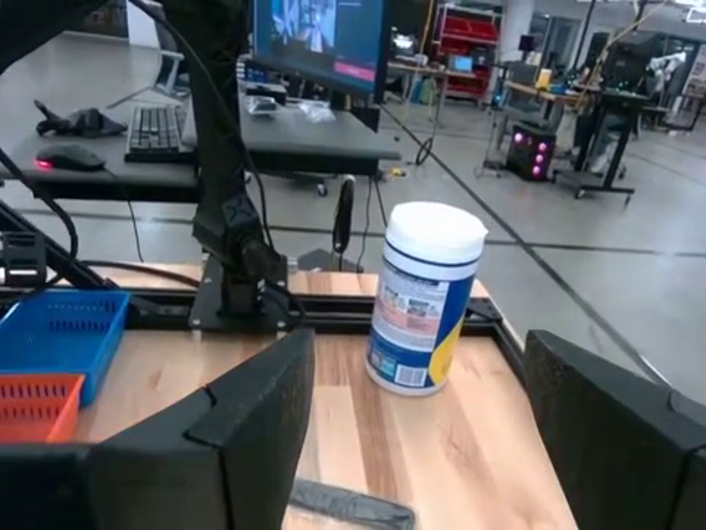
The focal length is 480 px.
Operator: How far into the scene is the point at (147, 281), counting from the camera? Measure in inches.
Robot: 28.2 inches.
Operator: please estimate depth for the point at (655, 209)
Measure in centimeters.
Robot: 434.0 centimeters.
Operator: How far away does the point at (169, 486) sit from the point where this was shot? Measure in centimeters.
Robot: 4.8 centimeters.
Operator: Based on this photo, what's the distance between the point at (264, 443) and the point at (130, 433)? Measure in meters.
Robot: 0.019 meters.
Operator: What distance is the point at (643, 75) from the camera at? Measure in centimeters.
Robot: 393.2 centimeters.
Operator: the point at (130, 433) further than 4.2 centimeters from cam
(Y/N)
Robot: Y.
